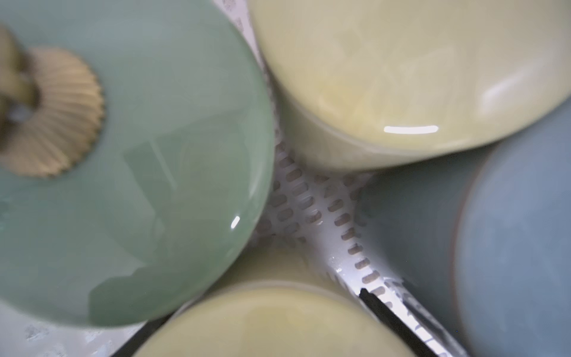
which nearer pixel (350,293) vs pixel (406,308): pixel (350,293)
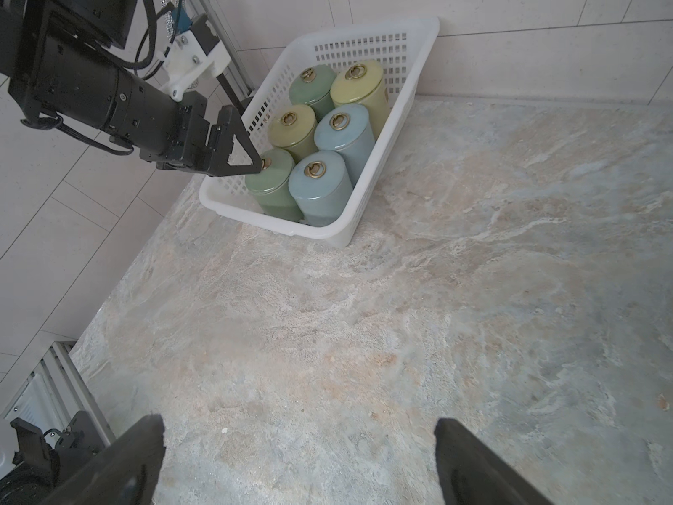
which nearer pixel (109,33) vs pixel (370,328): pixel (109,33)
